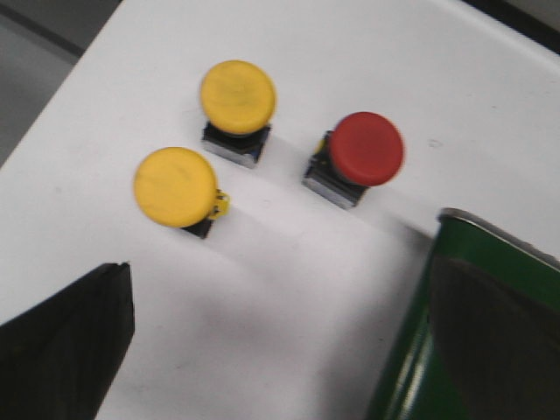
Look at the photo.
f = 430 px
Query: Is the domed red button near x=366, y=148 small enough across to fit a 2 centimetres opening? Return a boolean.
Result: false
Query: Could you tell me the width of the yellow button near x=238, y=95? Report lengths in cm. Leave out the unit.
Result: 3.7
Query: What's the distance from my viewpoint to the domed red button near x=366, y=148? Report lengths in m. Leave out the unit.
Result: 0.215
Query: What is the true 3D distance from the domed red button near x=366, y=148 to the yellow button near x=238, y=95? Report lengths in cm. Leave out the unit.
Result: 6.9
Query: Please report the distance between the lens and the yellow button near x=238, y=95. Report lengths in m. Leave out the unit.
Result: 0.213
